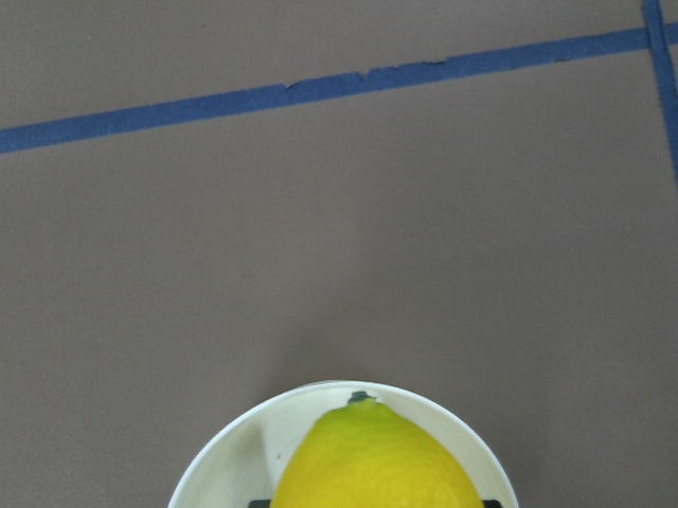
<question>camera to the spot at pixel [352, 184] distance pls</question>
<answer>around 8.2 inches</answer>
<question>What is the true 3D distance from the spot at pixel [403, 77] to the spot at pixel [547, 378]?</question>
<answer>around 5.6 inches</answer>
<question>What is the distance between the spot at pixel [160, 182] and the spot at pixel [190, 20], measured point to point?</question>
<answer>around 2.7 inches</answer>
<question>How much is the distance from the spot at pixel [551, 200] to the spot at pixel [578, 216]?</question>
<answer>around 0.6 inches</answer>
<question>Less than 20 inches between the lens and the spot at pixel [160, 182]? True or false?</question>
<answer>true</answer>
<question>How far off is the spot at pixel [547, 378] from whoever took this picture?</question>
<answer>around 8.3 inches</answer>
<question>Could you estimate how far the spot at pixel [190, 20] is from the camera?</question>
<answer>around 8.1 inches</answer>
